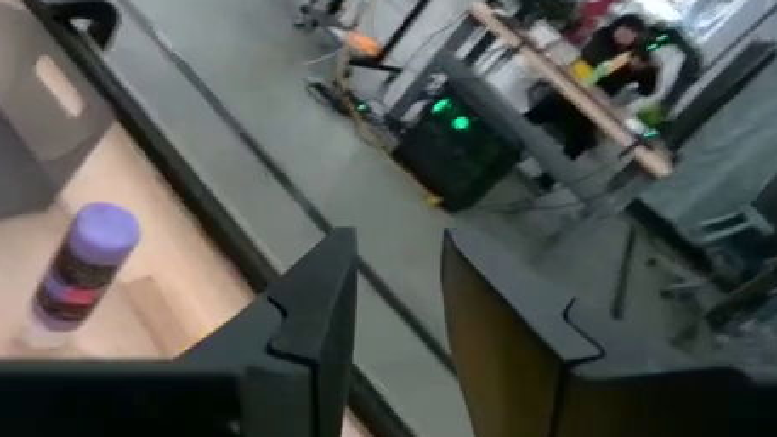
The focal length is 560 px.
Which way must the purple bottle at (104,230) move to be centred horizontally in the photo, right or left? right
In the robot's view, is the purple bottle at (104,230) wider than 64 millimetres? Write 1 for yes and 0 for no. 0
